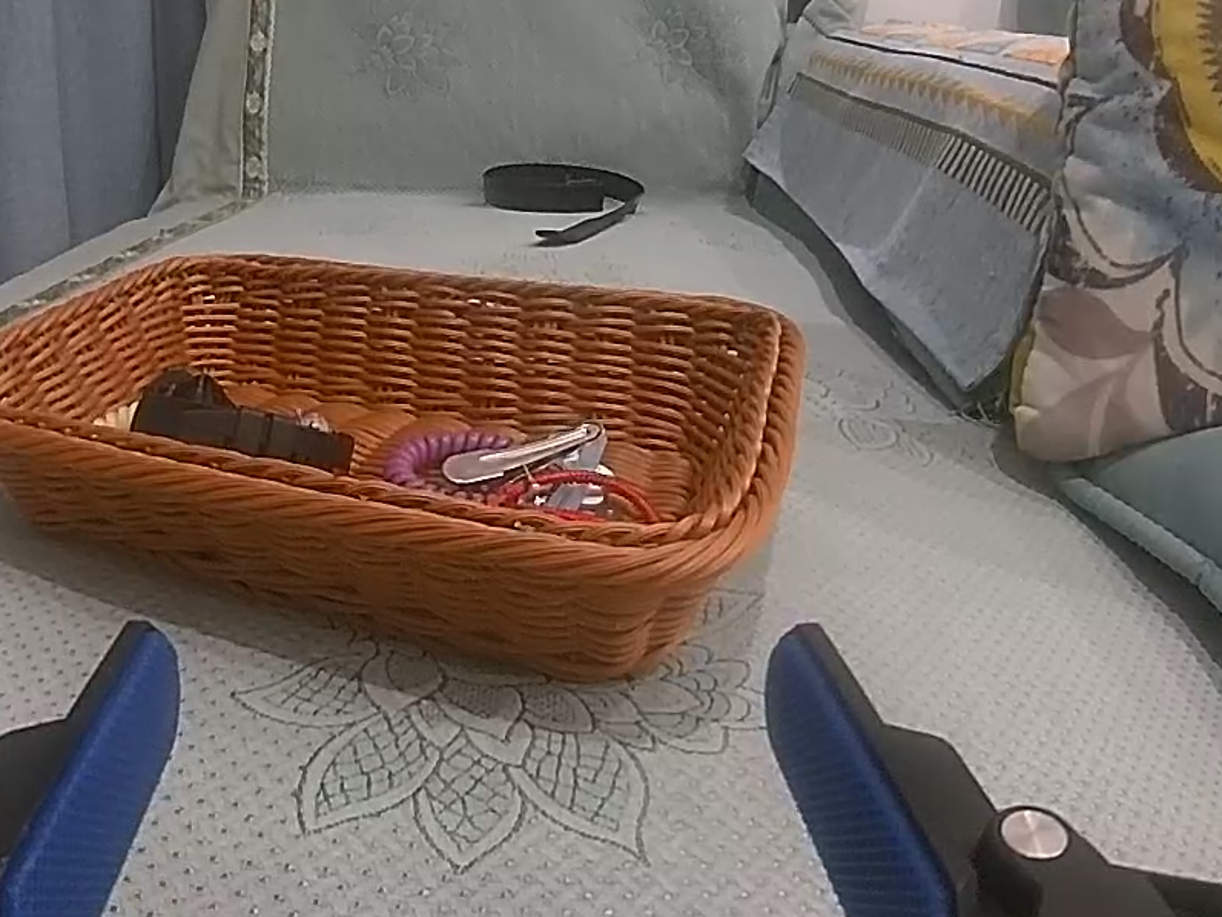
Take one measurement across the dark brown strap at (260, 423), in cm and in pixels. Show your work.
True size ≈ 6.8 cm
Endpoints: (140, 396), (354, 444)
Size in the image = √((354 - 140)² + (444 - 396)²) = 219 px
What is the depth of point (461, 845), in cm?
19.9
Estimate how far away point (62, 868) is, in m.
0.073
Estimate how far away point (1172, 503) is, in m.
0.308
